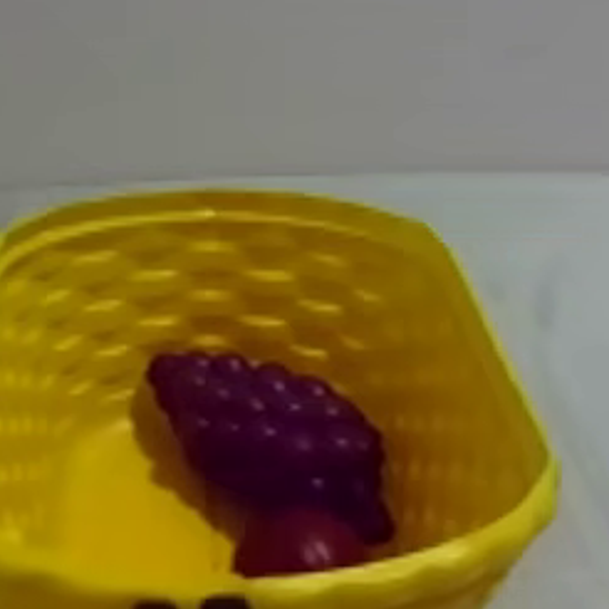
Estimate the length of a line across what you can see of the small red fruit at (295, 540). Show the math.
Physical size ≈ 4.1 cm
Opposite edges: (239, 546), (355, 535)
Size in the image = √((355 - 239)² + (546 - 535)²) = 117 px
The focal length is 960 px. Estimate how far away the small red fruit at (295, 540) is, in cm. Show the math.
Distance from the camera = focal length · physical size / size in the image = 960 · 4.1 / 117 = 33.6 cm
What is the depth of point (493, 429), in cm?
29.2
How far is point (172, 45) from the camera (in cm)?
63.1
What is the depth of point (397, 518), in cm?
35.8
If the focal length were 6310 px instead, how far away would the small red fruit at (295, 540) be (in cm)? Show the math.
Distance from the camera = focal length · physical size / size in the image = 6310 · 4.1 / 117 = 221.1 cm
